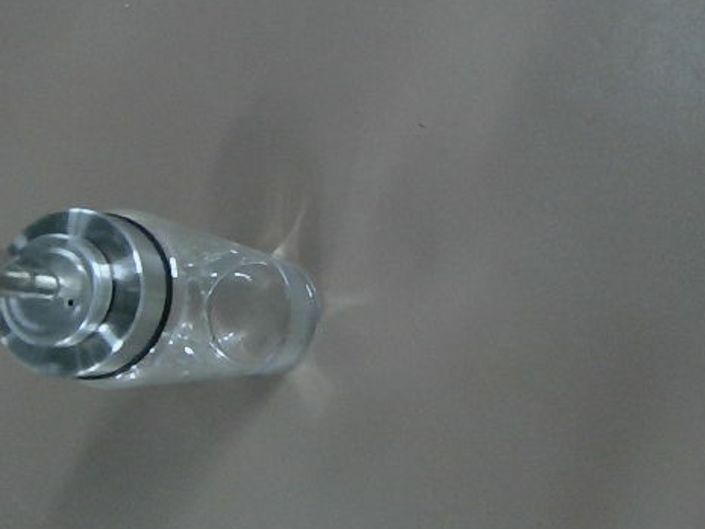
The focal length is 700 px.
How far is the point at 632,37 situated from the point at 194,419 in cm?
29.9

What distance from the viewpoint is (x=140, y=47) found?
0.405m

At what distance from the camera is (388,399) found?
355 mm

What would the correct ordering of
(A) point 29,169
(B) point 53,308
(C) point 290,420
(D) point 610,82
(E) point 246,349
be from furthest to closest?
(A) point 29,169 → (C) point 290,420 → (D) point 610,82 → (E) point 246,349 → (B) point 53,308

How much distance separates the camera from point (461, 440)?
1.129 ft

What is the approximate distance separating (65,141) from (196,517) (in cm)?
22.3

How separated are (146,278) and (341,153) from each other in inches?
7.03

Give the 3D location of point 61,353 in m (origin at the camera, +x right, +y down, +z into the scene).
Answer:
(-0.085, 0.026, 0.212)

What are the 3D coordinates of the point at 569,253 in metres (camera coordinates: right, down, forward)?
(0.106, -0.005, 0.338)

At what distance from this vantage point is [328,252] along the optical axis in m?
0.368

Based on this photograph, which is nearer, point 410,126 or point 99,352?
point 99,352

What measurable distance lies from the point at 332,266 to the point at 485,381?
0.319ft

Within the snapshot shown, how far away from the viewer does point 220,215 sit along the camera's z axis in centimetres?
38.5

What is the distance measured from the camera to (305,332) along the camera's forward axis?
350mm

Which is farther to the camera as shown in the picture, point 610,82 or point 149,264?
point 610,82

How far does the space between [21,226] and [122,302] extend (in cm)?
24.0

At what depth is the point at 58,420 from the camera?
0.399m

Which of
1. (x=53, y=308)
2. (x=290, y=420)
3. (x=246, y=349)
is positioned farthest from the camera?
(x=290, y=420)

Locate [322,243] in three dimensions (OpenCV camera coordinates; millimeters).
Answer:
(-16, -11, 369)

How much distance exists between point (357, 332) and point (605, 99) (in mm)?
171

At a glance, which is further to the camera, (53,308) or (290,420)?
(290,420)

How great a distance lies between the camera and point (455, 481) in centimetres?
34.3

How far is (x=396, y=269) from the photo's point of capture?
0.359 meters
